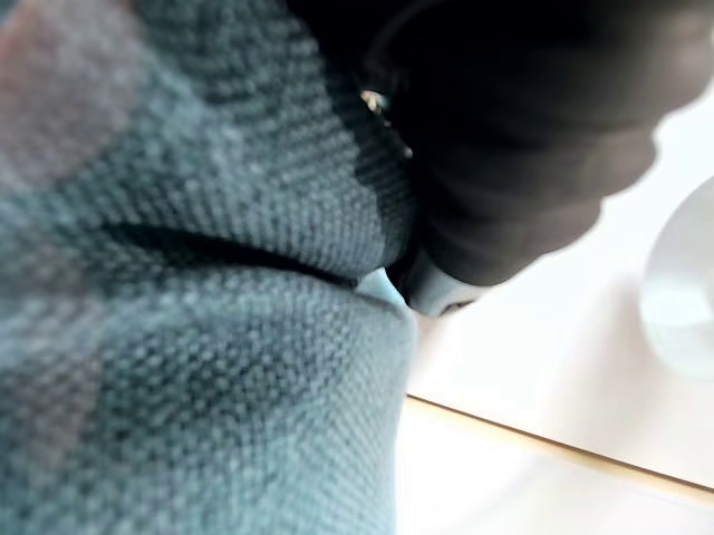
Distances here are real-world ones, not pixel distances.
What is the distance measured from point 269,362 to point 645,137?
0.250 feet

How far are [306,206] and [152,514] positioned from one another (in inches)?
2.25

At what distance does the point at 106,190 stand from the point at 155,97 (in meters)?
0.016

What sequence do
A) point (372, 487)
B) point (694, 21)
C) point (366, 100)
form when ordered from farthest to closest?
point (372, 487)
point (366, 100)
point (694, 21)

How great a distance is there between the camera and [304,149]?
0.061 metres

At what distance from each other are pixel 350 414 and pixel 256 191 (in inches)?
2.08

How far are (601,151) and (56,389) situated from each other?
89mm

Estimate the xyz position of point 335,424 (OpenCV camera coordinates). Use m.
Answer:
(-0.007, 0.033, 0.074)

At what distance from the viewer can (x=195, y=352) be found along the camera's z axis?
0.062m

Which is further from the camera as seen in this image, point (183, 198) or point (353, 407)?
point (353, 407)

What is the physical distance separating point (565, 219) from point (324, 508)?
75 millimetres

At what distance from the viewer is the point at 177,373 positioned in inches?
2.37

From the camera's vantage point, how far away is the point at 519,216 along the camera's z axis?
6.5cm

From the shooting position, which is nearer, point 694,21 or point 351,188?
point 694,21

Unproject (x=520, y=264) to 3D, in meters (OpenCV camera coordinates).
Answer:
(0.034, -0.002, 0.074)

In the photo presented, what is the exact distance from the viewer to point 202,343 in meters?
0.062

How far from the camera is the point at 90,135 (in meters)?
0.049

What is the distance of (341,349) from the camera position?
0.078 meters

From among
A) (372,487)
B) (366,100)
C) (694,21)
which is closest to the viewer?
(694,21)

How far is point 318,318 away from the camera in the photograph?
7.3 centimetres

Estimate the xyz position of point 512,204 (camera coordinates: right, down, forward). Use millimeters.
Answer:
(27, -13, 63)

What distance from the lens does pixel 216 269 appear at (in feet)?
0.203
